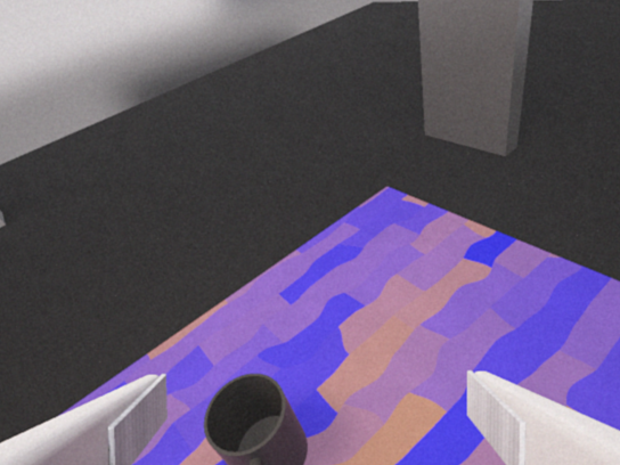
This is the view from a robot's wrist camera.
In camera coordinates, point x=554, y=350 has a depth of 413mm.
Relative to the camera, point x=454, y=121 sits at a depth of 2171mm.
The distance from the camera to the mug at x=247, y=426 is 418mm.
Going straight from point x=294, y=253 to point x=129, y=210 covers 2179mm.
